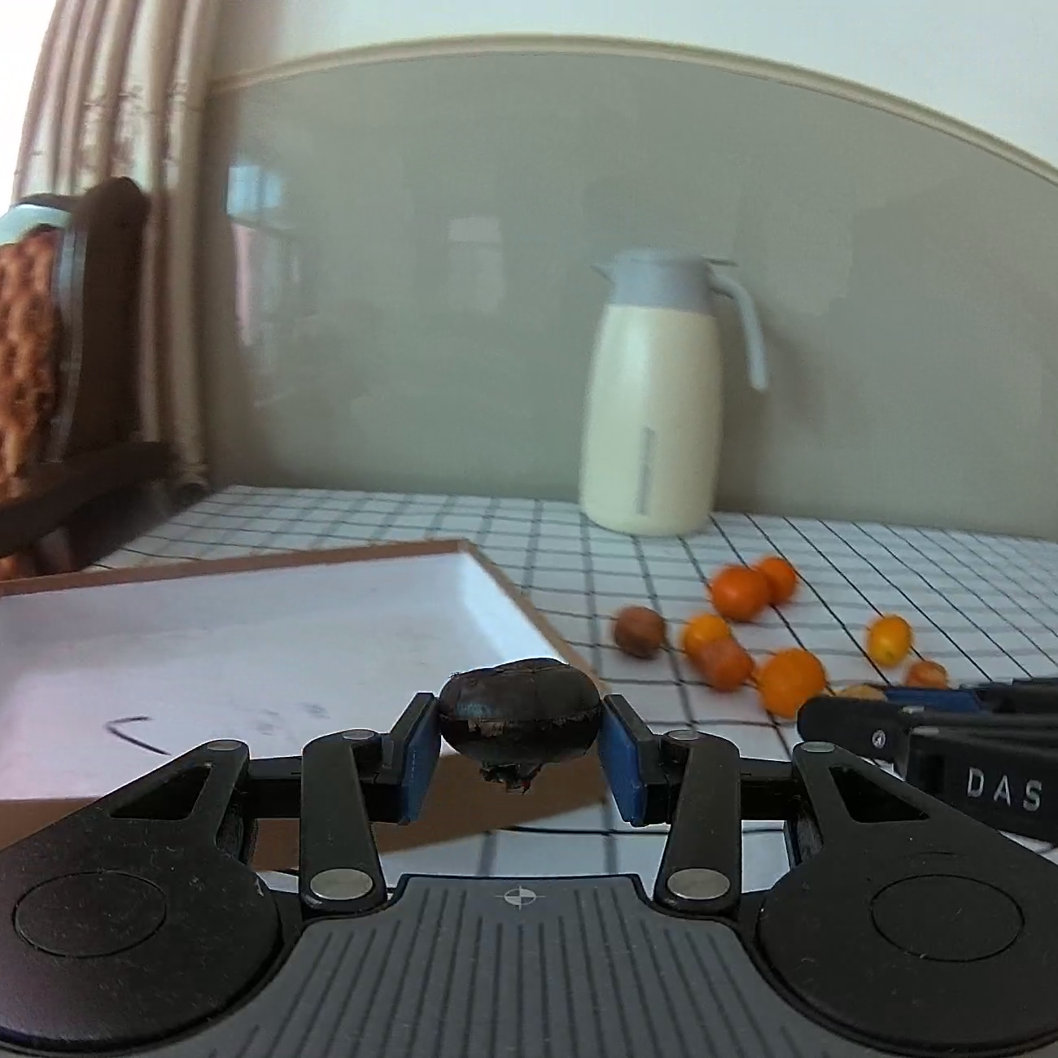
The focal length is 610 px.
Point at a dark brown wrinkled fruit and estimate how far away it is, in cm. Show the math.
Location: (519, 711)
Edge pixels: (491, 668), (551, 762)
Size in pixels = sqrt((551 - 491)**2 + (762 - 668)**2) = 112 px
True size ~ 2.6 cm
Distance = focal length * true size / size in pixels = 610 * 2.6 / 112 = 14.2 cm
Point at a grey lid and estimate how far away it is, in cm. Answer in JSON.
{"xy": [661, 282], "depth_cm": 49.5}
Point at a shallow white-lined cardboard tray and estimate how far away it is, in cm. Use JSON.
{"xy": [194, 644], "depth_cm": 33.1}
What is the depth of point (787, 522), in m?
0.638
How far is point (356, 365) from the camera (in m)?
0.663
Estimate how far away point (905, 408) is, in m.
0.627
